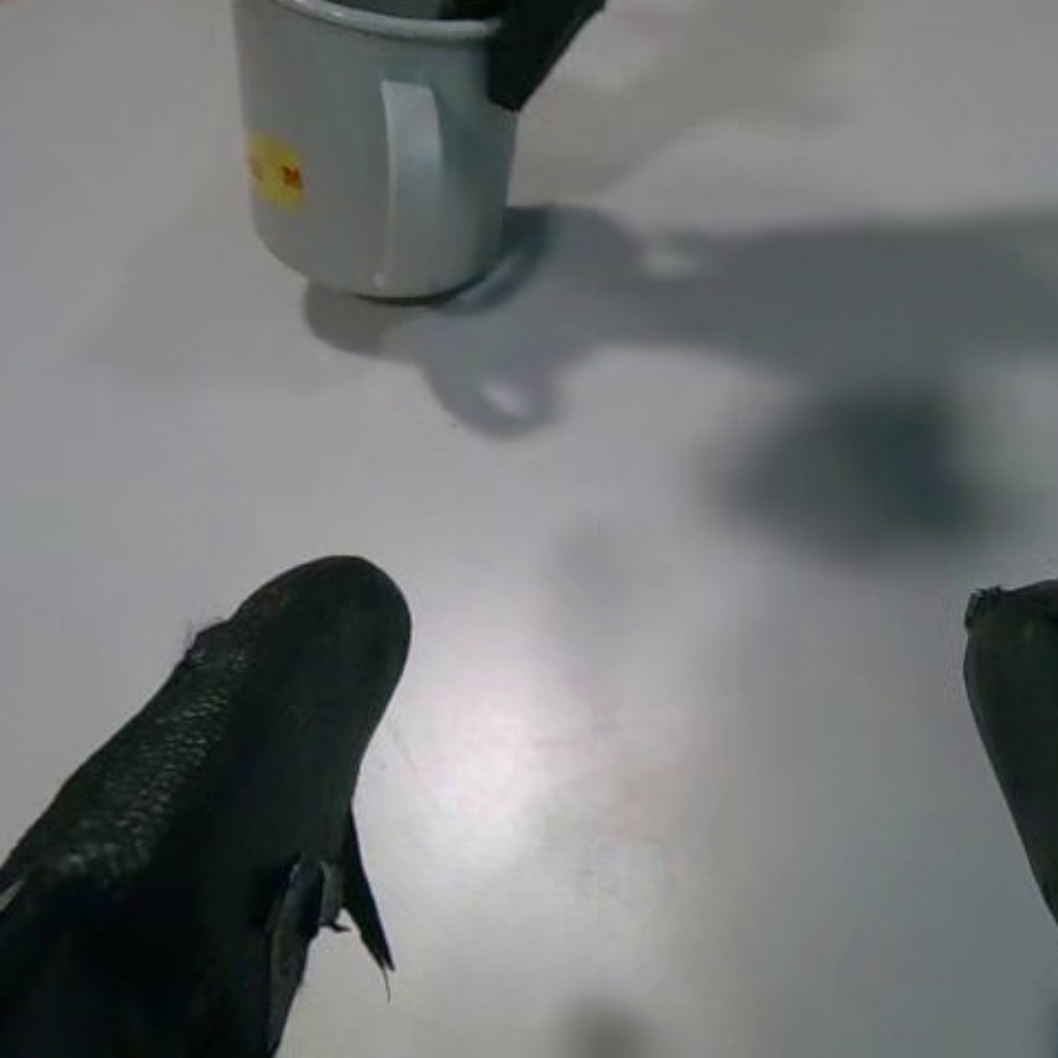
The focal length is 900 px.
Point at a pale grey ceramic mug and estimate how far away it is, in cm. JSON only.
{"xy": [380, 137], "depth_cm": 21.0}
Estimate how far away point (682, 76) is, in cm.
33.7
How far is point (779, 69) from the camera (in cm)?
33.4
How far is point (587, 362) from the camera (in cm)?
25.5
